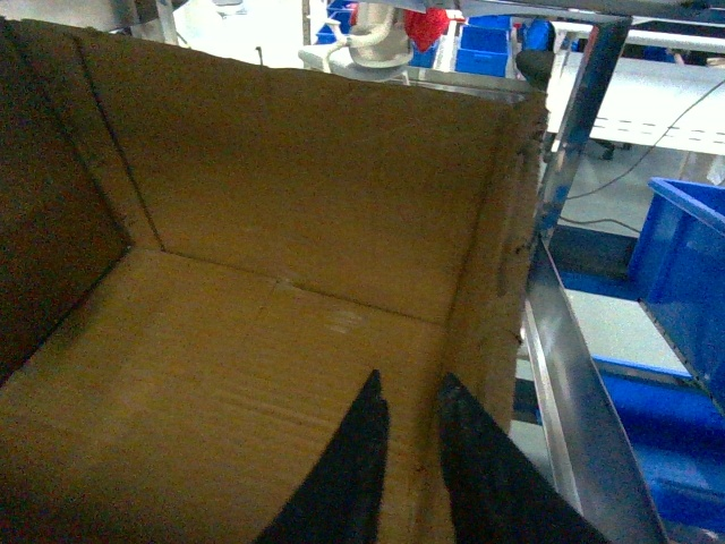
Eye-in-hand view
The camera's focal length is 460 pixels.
Out of the point at (511,113) and the point at (304,278), which one is the farther away?
the point at (304,278)

What's the depth to the point at (80,331)? Use centimeters. Round it.
35 cm

Of the two, the point at (614,262) and the point at (100,115), which is closest to the camera?
the point at (100,115)

Of the point at (623,19) and the point at (631,281), which lies nearer to the camera?
the point at (623,19)

Please give distance of the point at (631,281) from the point at (80,331). Use centimeters. Round it.
80 cm

